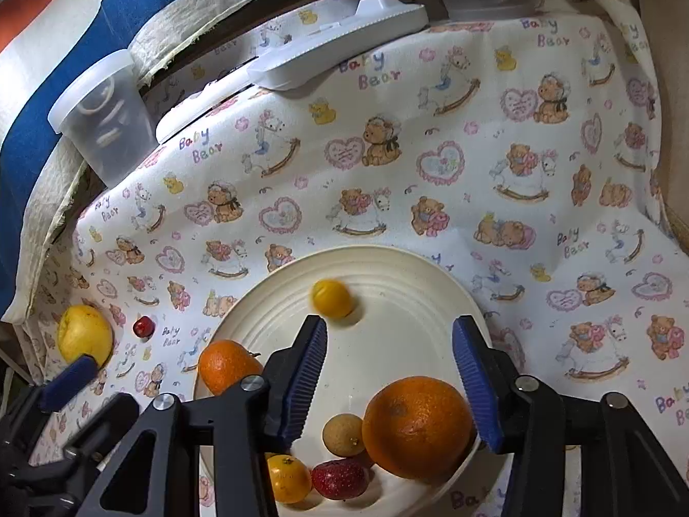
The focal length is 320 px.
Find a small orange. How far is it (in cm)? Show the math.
Position in the image: (331, 299)
Endpoints: (310, 299), (352, 299)
Span in the image = 352 - 310 = 42 px
Real span ≈ 2.9 cm
Distance = focal length × real span / span in the image = 320 × 2.9 / 42 = 22.1 cm
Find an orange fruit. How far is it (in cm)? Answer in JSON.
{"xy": [417, 426], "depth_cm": 10.9}
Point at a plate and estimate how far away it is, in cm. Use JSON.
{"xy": [411, 301], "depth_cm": 20.0}
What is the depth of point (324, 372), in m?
0.183
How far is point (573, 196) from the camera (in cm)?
21.4
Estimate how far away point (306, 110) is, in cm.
19.0
